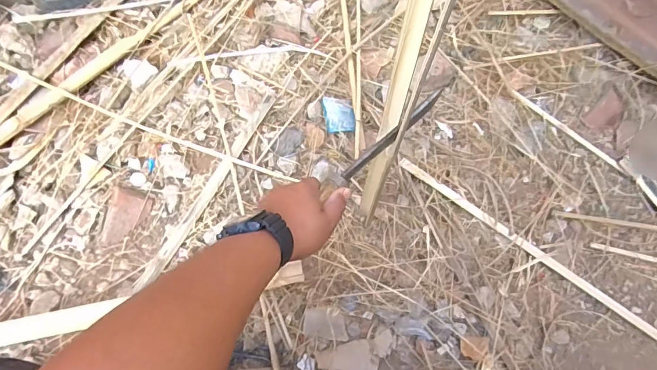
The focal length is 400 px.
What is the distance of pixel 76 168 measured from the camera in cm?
69.3

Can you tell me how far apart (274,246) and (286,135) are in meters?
0.383

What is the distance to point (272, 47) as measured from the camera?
30.69 inches

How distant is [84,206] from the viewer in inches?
26.52

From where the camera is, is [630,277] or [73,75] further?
[73,75]

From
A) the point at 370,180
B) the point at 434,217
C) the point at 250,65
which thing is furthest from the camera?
the point at 250,65

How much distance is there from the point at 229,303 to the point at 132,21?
0.687 meters

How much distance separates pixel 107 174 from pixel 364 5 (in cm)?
57.3

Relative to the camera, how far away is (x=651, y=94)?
75.4cm

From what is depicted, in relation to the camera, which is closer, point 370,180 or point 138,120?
point 370,180

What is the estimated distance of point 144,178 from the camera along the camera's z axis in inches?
27.84

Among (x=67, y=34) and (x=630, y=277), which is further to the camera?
(x=67, y=34)

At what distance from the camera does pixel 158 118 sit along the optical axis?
738 millimetres

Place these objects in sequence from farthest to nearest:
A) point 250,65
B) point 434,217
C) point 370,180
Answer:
point 250,65
point 434,217
point 370,180

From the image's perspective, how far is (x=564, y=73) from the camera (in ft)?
2.524

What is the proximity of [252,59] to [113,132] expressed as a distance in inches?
11.42

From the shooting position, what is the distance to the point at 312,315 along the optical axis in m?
0.649

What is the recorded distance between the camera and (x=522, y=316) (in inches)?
25.49

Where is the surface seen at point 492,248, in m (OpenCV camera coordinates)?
(0.275, 0.106, 0.683)

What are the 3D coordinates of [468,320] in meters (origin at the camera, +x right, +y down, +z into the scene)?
(0.225, 0.218, 0.654)

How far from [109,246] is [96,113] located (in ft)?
0.805

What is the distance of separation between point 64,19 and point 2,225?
401mm

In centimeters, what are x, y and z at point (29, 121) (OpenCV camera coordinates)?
(-53.0, -11.2, 70.7)
